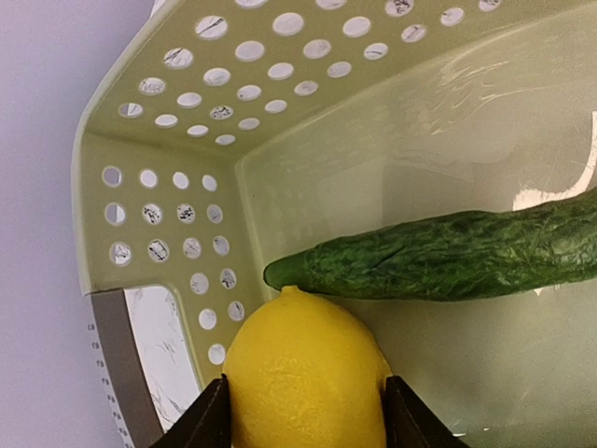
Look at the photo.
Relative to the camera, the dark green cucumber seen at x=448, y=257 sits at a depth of 3.1 in.
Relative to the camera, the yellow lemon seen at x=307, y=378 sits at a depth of 3.1 in.
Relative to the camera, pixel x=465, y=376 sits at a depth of 3.8 in.
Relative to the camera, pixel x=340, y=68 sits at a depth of 4.0 in.
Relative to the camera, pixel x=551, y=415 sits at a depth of 3.1 in.
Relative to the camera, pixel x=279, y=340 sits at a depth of 3.5 in.
